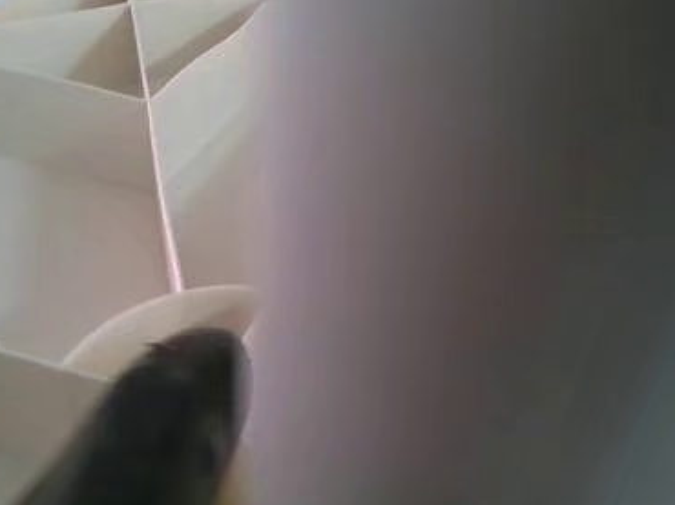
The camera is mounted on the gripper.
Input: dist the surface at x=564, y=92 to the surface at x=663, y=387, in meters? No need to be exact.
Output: 0.02
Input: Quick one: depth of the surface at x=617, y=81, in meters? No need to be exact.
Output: 0.04
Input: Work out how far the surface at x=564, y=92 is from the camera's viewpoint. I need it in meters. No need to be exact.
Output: 0.05
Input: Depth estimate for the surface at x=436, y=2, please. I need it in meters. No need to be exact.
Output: 0.06
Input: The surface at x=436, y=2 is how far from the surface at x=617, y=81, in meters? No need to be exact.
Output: 0.02
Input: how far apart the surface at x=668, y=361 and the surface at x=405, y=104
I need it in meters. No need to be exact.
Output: 0.03
